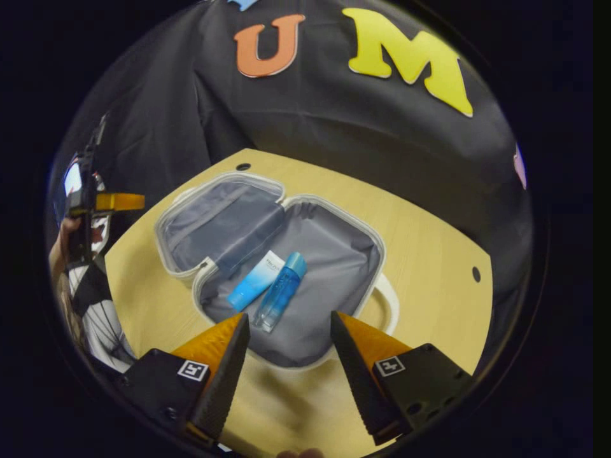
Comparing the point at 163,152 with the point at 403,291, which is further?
the point at 163,152

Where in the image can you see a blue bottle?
(280,291)

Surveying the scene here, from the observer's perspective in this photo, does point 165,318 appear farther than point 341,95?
No

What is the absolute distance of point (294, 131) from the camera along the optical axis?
552 millimetres

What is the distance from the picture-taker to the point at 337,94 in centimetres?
46.5

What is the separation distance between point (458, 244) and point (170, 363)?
600 millimetres

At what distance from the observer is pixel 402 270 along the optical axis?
1.261 ft

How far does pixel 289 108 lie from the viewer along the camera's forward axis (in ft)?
1.63

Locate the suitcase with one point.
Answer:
(326, 286)

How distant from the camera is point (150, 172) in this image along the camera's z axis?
59.3 cm

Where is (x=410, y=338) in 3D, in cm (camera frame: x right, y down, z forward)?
(18.7, 20.2, 27.6)

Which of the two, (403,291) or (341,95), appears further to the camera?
(341,95)

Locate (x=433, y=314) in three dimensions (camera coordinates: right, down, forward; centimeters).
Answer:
(24.6, 16.9, 30.6)

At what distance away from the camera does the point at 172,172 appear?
61.0 cm

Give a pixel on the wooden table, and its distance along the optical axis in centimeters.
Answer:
(428, 242), 44.4 centimeters

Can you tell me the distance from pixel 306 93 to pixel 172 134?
1.411 feet

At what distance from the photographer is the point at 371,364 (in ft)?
0.26

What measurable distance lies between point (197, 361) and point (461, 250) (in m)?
0.58

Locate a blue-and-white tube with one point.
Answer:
[256,280]

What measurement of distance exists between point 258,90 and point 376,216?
49.7 centimetres

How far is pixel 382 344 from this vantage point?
0.321ft
